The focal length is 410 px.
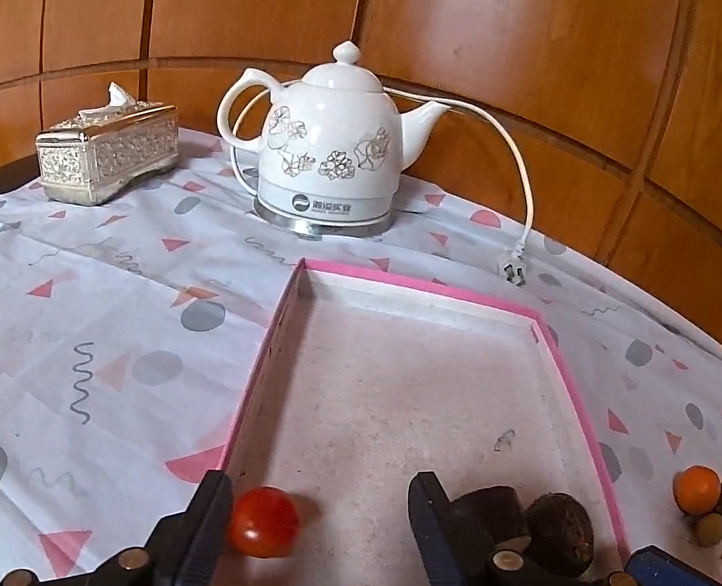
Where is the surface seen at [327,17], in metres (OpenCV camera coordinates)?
(-0.032, -0.373, 0.456)

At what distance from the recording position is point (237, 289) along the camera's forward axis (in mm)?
285

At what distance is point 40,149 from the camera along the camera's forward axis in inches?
14.55

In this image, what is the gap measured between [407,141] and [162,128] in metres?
0.31

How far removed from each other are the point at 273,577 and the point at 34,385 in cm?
17.4

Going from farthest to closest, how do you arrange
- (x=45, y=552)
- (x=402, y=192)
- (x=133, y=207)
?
(x=402, y=192), (x=133, y=207), (x=45, y=552)

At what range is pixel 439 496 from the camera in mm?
97

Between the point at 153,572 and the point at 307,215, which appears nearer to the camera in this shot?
the point at 153,572

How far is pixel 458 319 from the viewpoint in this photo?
0.30 m

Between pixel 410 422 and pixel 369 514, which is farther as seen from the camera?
pixel 410 422

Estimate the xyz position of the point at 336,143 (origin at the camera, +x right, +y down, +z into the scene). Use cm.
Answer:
(-1.9, -13.7, 35.4)

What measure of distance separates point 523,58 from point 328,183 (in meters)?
0.29

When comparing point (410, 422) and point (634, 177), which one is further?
point (634, 177)

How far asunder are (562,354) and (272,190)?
30.4 centimetres

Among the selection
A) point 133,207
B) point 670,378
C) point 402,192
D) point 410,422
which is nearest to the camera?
point 410,422

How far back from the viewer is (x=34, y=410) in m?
0.16

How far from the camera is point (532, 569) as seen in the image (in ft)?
0.21

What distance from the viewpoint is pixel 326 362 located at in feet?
0.79

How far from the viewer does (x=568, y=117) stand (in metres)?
0.42

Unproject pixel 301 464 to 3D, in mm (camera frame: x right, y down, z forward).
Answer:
(-27, 78, 175)

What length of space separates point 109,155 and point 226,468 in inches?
16.30

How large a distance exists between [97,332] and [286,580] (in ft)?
0.65

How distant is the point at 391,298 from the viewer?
11.56 inches
